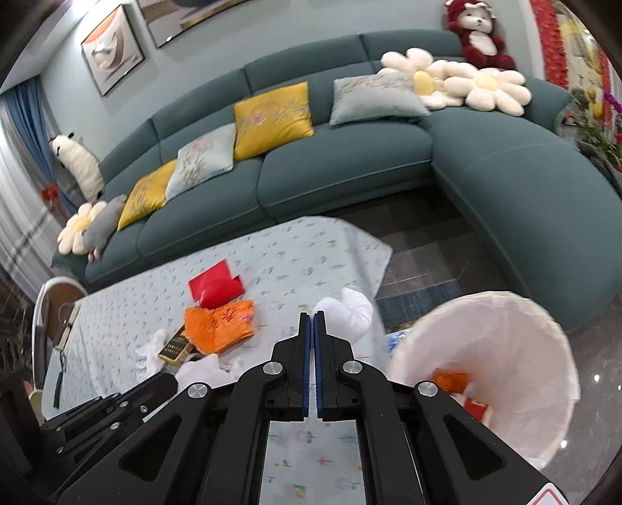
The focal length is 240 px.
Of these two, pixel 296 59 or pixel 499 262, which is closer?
pixel 499 262

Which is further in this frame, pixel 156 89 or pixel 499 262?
pixel 156 89

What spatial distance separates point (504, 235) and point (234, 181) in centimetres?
94.9

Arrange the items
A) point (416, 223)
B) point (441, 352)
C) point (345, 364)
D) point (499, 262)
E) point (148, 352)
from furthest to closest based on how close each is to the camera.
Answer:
1. point (416, 223)
2. point (499, 262)
3. point (148, 352)
4. point (441, 352)
5. point (345, 364)

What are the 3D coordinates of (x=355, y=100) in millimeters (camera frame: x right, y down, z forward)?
(185, -690, 855)

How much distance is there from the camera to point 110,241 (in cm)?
106.2

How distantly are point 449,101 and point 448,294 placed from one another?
965 millimetres

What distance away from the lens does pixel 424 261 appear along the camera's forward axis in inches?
33.80

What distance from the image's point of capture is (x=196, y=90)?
1.079 meters

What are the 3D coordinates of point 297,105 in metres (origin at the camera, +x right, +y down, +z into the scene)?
(-0.072, -0.739, 0.973)

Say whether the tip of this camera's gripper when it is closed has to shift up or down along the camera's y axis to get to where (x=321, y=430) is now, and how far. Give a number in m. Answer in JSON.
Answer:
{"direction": "down", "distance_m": 0.154}

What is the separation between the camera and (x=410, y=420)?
0.062 m

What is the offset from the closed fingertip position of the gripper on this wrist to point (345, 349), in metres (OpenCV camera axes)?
(0.012, -0.001, -0.037)

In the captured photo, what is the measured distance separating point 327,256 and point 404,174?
1.995ft

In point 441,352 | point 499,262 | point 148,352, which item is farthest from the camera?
point 499,262

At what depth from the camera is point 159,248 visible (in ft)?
3.157

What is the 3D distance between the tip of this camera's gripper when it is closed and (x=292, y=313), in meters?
0.225

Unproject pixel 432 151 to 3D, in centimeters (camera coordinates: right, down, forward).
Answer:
(44.4, -40.9, 74.8)

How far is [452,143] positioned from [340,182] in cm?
43.4

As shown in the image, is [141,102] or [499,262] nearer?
[499,262]

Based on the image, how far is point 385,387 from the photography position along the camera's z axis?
0.217 feet

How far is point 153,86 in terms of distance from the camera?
1051 mm

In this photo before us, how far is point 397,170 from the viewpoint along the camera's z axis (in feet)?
2.633

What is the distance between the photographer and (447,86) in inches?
33.87

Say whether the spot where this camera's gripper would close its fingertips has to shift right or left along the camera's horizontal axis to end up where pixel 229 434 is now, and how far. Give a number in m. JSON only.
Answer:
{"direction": "left", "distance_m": 0.023}

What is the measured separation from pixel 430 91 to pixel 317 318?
1.404 m

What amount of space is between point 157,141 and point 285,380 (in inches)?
69.84
